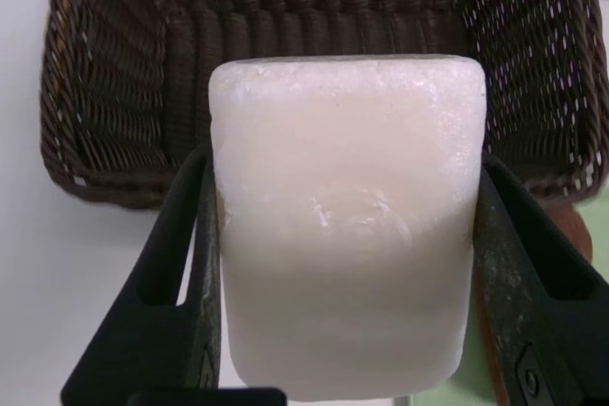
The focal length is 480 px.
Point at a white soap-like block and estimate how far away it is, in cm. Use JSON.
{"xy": [346, 133], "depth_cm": 10.8}
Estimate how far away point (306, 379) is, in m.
0.13
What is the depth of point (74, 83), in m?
0.25
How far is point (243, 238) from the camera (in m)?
0.12
